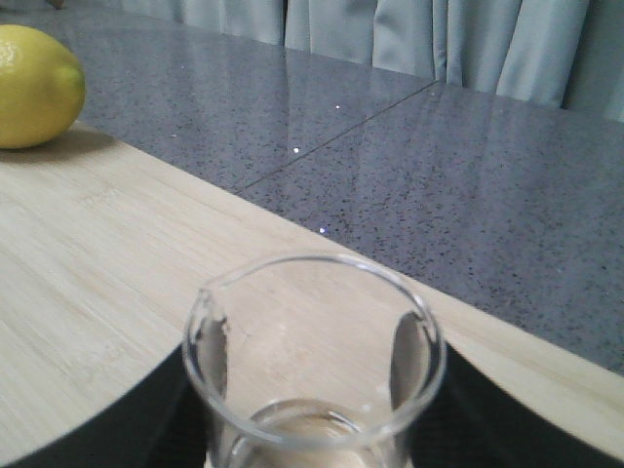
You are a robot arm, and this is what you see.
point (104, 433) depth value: 70 mm
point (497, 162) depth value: 338 mm
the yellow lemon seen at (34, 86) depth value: 247 mm
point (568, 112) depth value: 431 mm
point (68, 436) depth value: 70 mm
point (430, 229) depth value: 261 mm
